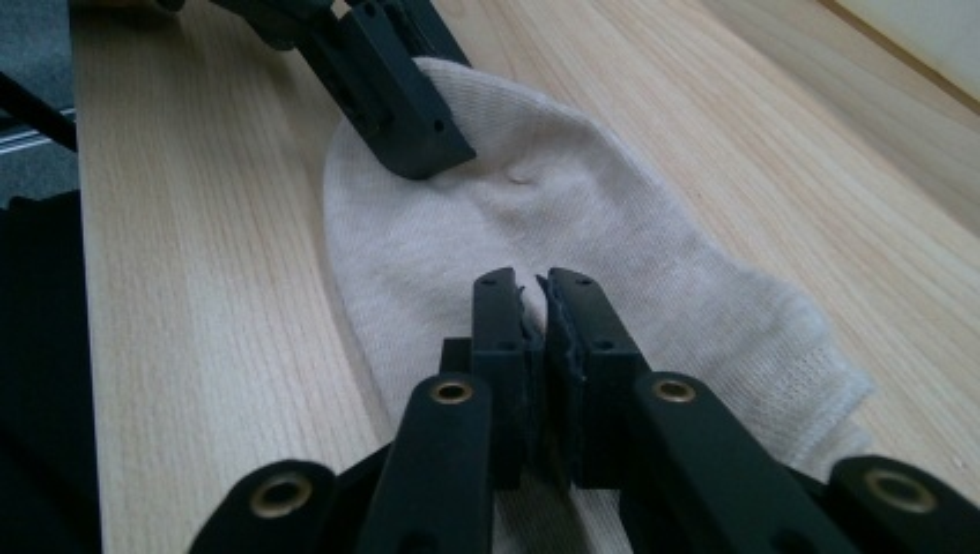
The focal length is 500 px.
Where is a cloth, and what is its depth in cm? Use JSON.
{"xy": [555, 201], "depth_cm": 11.3}
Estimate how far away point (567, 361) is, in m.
0.077
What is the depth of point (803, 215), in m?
0.136
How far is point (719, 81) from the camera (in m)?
0.164
